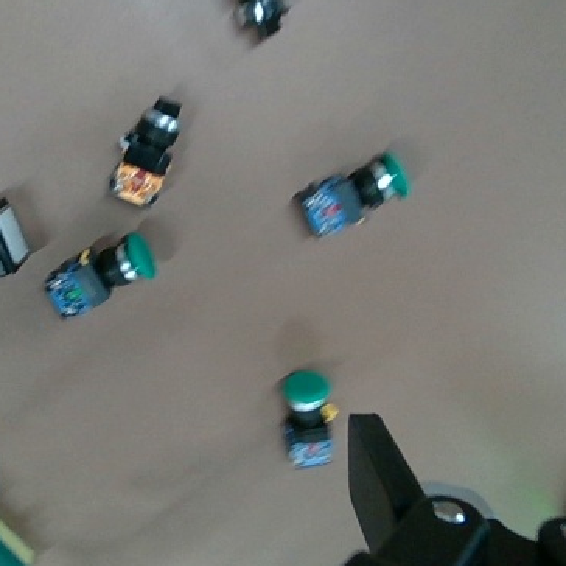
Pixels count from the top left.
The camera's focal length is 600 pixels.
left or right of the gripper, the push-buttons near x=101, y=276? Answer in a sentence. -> In the photo, the push-buttons near x=101, y=276 is found to the left of the gripper.
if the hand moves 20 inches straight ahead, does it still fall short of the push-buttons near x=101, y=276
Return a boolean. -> False
